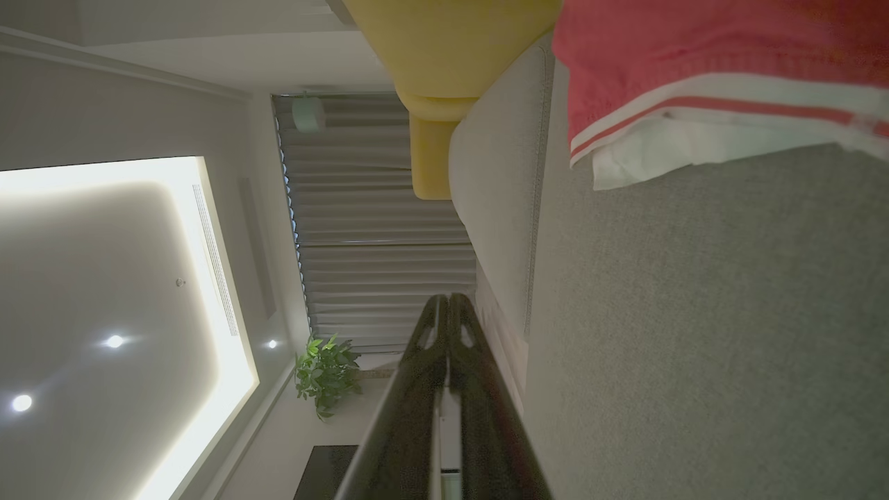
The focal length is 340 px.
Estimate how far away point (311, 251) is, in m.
3.857
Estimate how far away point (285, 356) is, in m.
4.131
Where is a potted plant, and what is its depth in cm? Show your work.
Position in the image: (327, 375)
Endpoints: (297, 395), (353, 350)
Size in pixels = √((353 − 297)² + (395 − 350)²) = 72 px
Real size ≈ 71.6 cm
Depth = focal length × real size ÷ size in pixels = 340 × 71.6 ÷ 72 = 338.1 cm
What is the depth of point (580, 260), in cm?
27.0
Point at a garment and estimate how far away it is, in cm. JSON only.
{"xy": [708, 84], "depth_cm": 10.8}
